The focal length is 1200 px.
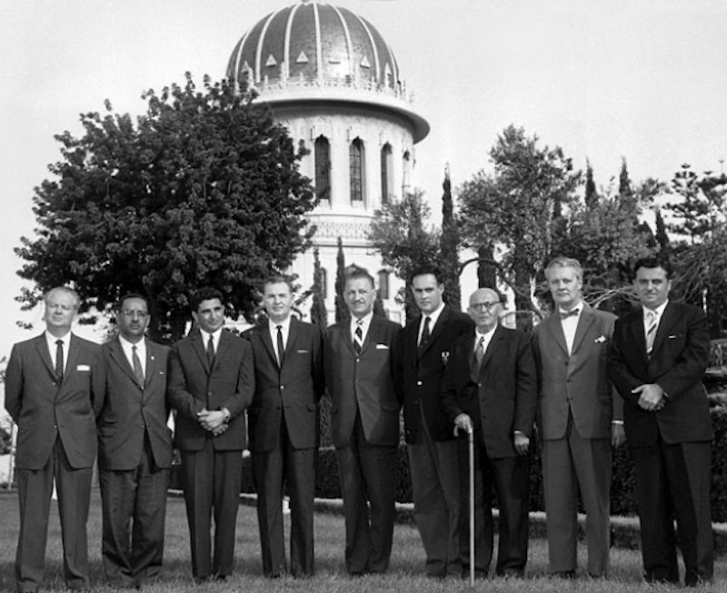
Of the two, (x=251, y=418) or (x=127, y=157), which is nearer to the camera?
(x=251, y=418)

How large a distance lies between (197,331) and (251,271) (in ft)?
74.1

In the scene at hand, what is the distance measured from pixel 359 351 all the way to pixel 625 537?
3986mm

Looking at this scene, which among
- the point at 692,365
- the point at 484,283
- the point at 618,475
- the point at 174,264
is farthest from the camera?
the point at 484,283

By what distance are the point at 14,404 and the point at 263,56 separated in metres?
60.2

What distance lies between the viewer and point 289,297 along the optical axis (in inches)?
394

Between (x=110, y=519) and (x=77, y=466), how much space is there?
1.83ft

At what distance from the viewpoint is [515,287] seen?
36688 mm

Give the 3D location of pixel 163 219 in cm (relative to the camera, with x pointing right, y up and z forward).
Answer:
(-532, 205, 3191)

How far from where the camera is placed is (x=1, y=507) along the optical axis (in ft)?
83.3

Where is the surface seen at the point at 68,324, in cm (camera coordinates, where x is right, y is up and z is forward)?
(-231, -22, 941)

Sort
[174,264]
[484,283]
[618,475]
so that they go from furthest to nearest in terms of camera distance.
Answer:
1. [484,283]
2. [174,264]
3. [618,475]

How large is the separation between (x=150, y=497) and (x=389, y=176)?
201 feet

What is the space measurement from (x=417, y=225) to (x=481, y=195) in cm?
900

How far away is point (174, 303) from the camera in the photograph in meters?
32.4

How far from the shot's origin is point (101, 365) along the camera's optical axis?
9.50 metres

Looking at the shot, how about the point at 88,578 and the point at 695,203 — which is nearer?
the point at 88,578

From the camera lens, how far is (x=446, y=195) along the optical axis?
2106 inches

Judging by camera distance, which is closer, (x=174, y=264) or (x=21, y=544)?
(x=21, y=544)

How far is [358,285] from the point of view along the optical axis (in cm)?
985

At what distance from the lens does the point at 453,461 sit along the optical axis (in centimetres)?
968

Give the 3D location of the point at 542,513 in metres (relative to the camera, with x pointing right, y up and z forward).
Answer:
(2.13, -2.58, 14.25)

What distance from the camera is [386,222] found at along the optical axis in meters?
50.5
